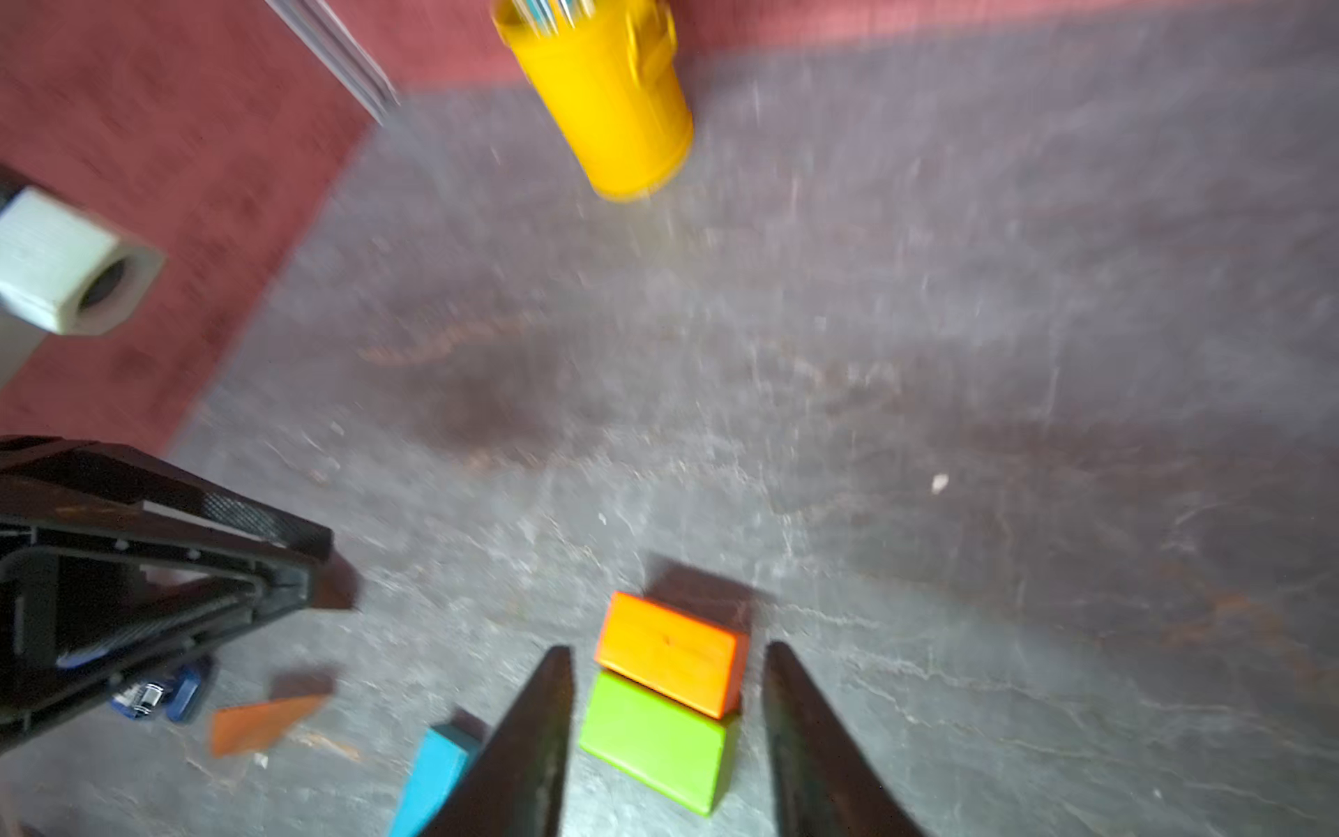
Question: Range to the orange block at 681,655?
Options: 0.198 meters | 0.092 meters | 0.043 meters | 0.426 meters
Answer: 0.198 meters

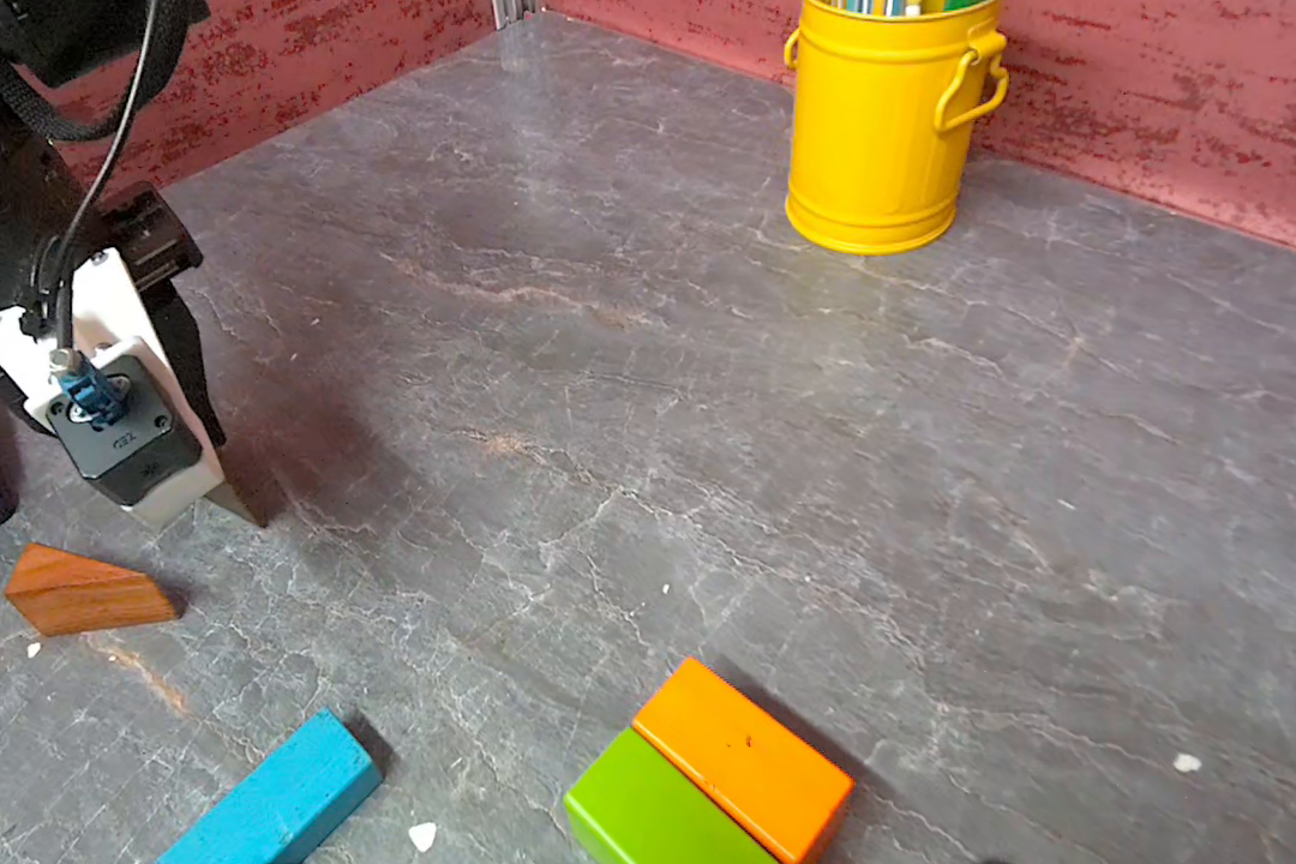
Question: Range to the green block at 659,835?
Options: 0.433 meters | 0.228 meters
Answer: 0.228 meters

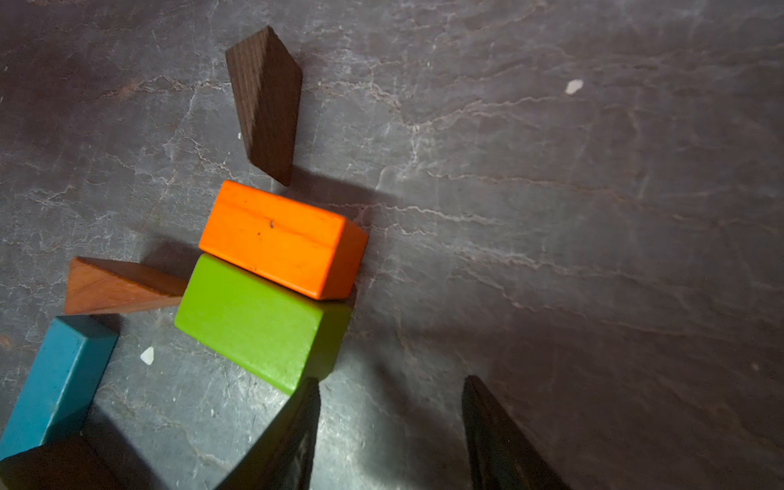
Question: Range to the blue bar?
Options: 0.064 meters | 0.296 meters | 0.137 meters
Answer: 0.137 meters

